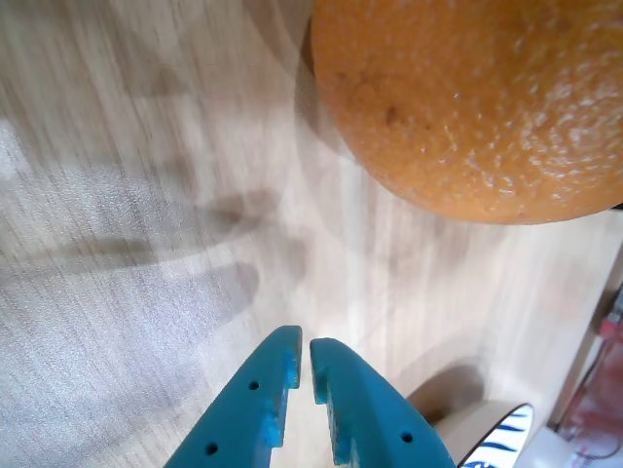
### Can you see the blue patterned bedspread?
no

